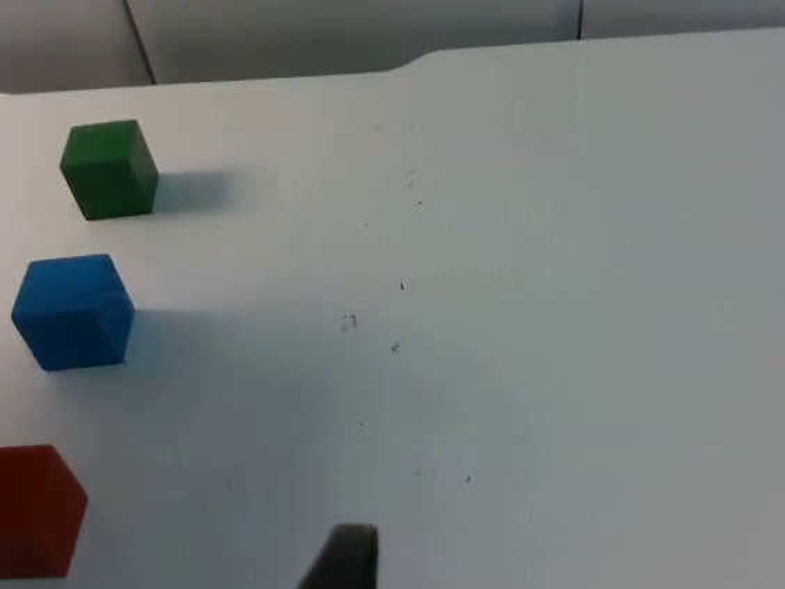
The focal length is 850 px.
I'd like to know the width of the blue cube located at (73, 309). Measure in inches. 2.9
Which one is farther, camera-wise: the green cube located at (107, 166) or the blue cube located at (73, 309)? green cube
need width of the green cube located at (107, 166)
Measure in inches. 2.6
